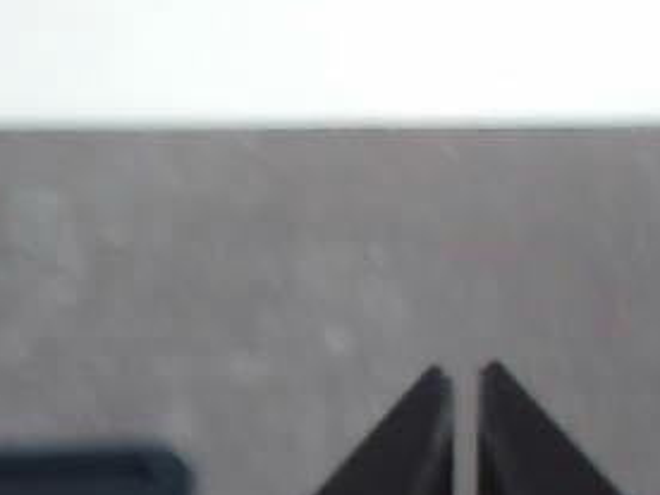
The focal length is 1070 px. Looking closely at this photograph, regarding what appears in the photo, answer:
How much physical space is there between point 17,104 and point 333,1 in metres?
0.237

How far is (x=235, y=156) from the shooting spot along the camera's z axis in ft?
2.391

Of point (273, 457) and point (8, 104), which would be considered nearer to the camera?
point (273, 457)

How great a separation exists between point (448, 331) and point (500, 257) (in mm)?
77

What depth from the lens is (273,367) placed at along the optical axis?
0.516 metres

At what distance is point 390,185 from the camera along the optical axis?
0.679 metres

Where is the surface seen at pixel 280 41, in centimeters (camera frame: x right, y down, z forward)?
(-3.4, -14.2, 74.5)

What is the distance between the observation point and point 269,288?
0.576 meters

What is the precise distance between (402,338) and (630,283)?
0.426ft

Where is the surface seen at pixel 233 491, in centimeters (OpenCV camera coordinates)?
(-3.7, 9.6, 44.6)

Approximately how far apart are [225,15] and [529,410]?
25.99 inches

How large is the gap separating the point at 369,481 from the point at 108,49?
700mm

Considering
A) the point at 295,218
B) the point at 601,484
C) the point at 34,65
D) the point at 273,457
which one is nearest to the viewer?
the point at 601,484

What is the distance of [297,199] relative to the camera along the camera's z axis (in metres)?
0.667

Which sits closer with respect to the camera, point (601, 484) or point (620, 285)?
point (601, 484)

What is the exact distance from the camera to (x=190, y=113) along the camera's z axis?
77.8cm

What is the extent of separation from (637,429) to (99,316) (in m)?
0.268

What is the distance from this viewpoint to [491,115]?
75.4cm

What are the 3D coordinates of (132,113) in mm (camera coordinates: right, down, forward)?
(-139, -96, 783)

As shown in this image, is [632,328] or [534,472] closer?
[534,472]

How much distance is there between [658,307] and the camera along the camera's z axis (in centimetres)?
54.1

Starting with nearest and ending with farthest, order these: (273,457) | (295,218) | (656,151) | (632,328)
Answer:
(273,457) → (632,328) → (295,218) → (656,151)

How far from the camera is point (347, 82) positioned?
0.755 m
